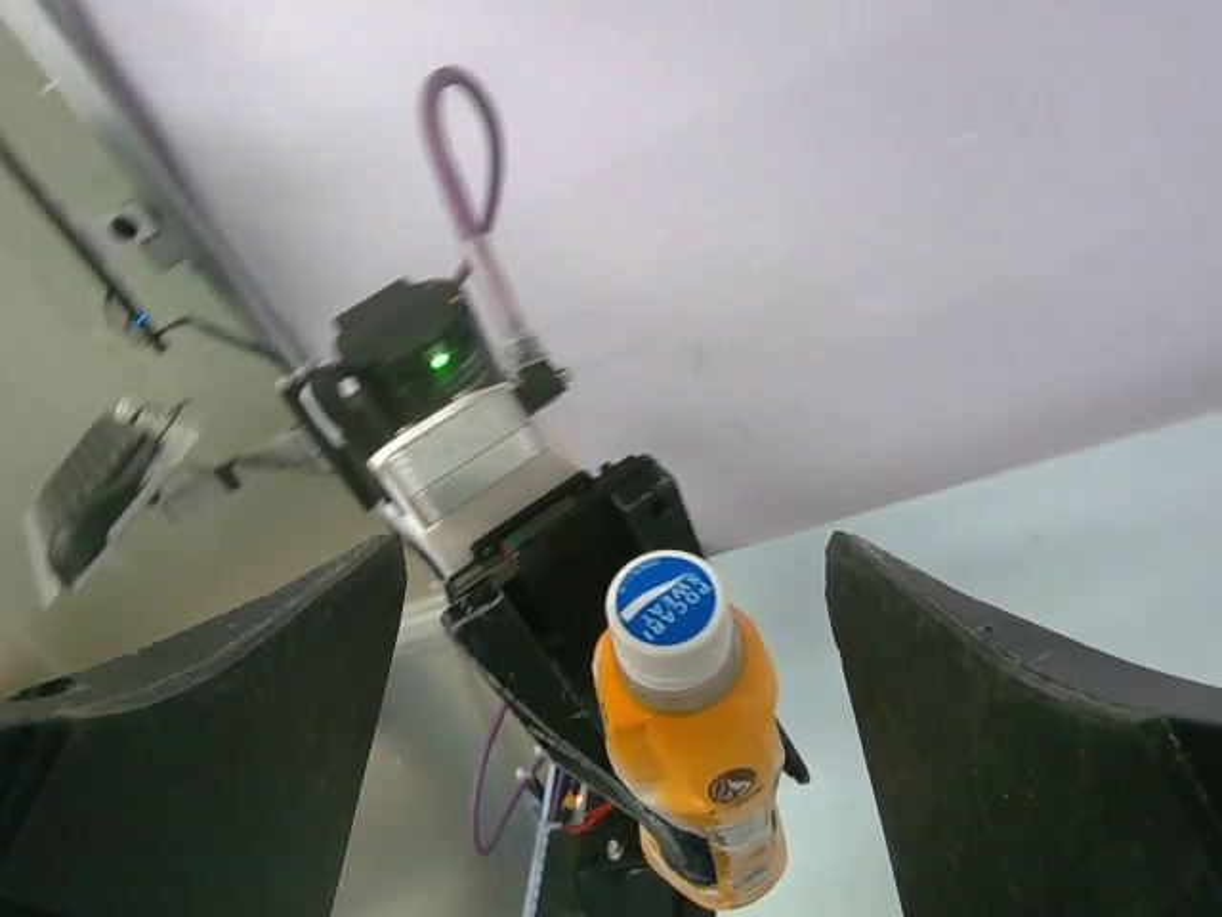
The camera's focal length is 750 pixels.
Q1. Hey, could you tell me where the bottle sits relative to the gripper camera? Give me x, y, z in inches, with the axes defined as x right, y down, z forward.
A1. (0.6, 2.1, 7.4)

